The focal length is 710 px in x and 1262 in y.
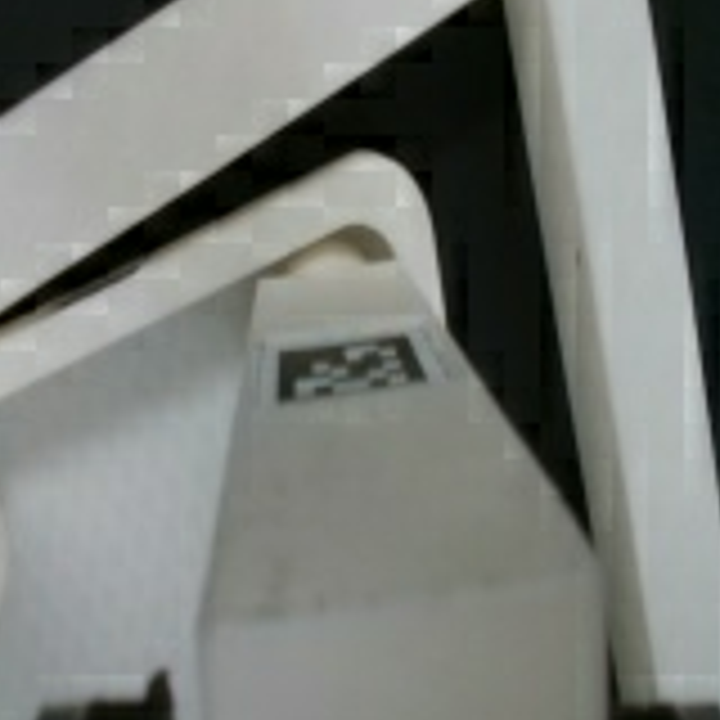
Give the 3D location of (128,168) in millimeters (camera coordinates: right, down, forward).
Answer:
(-48, -22, 146)

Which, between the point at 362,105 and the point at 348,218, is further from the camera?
the point at 362,105

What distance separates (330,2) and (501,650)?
0.355 ft

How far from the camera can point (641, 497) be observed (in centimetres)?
16.6

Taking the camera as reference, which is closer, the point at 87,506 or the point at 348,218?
the point at 348,218

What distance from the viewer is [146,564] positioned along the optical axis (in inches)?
7.20

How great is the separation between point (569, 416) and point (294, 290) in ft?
0.285

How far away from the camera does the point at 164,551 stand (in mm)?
183

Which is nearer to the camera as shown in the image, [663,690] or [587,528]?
[663,690]

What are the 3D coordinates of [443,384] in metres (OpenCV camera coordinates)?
(0.011, 0.002, 0.092)

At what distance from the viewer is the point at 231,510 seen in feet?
0.222

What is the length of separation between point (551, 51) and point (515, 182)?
0.032m

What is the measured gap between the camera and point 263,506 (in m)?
0.068

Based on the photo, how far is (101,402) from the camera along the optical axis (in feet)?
0.582

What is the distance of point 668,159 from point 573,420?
0.163 feet

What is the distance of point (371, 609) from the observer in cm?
5.4

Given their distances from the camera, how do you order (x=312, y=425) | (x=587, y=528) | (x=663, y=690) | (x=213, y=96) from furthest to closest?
(x=587, y=528)
(x=663, y=690)
(x=213, y=96)
(x=312, y=425)

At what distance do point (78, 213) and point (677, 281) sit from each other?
0.129 meters

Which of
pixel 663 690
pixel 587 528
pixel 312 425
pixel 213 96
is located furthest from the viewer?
pixel 587 528

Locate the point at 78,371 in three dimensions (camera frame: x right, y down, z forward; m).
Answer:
(-0.071, 0.002, 0.176)

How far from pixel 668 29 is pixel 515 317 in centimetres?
5.5

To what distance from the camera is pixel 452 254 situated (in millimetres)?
185

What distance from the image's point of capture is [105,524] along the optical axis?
181 millimetres
